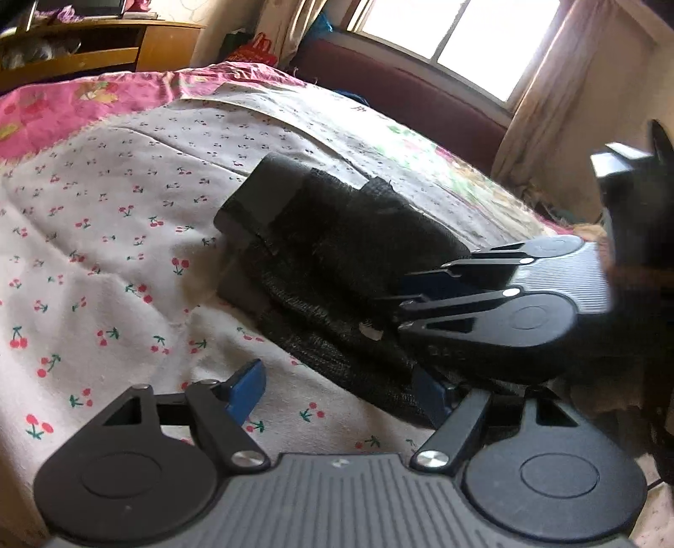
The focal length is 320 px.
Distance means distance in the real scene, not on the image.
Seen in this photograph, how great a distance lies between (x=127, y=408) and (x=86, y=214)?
219 mm

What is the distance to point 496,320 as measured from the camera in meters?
0.122

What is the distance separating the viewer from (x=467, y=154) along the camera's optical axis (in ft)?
6.193

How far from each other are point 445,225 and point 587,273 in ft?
1.254

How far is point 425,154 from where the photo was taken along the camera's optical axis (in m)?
0.837

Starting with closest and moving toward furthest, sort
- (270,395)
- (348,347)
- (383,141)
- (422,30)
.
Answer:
1. (270,395)
2. (348,347)
3. (383,141)
4. (422,30)

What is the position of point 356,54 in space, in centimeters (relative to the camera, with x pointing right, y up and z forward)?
(12.8, 165.1, 173.0)

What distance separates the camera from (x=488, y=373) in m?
0.111

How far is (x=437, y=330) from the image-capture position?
0.446 ft

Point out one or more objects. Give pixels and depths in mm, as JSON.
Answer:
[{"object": "maroon sofa", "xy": [400, 84], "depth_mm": 1777}, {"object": "white cherry-print sheet", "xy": [105, 252], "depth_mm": 179}, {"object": "black pants", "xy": [337, 252], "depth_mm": 235}]

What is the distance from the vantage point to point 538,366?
0.099 metres

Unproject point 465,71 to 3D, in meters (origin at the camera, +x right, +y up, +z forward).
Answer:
(0.959, 1.663, 1.793)

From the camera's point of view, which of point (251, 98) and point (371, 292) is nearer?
point (371, 292)

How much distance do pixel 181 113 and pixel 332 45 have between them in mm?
2007

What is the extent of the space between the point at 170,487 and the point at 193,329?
13.1cm

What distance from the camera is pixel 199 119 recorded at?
379mm

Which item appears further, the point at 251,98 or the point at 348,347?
the point at 251,98

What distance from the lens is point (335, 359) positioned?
0.620 feet
